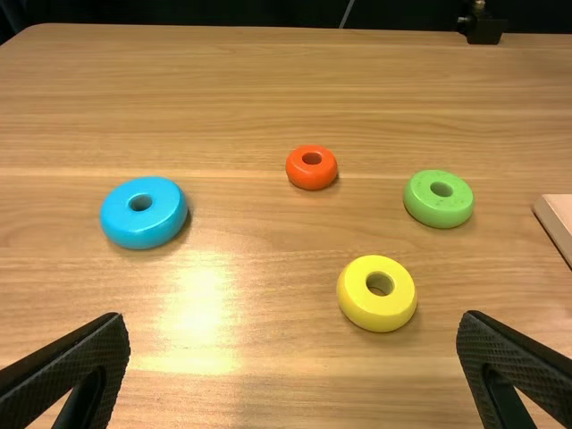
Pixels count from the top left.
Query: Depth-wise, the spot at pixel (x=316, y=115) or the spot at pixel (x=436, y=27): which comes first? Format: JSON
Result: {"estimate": "spot at pixel (x=316, y=115)"}
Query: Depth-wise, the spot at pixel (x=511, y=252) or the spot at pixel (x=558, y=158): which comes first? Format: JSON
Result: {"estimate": "spot at pixel (x=511, y=252)"}
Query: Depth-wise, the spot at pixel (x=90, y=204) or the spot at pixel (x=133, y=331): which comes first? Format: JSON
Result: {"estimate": "spot at pixel (x=133, y=331)"}
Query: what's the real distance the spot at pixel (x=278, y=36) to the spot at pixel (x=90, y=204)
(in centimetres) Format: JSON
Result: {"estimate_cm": 38}
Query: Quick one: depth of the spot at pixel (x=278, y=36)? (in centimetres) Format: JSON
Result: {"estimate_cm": 52}
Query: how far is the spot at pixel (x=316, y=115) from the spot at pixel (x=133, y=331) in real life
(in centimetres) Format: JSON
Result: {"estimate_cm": 27}
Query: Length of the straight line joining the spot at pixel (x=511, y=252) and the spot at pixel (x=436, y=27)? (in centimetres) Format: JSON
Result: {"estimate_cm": 45}
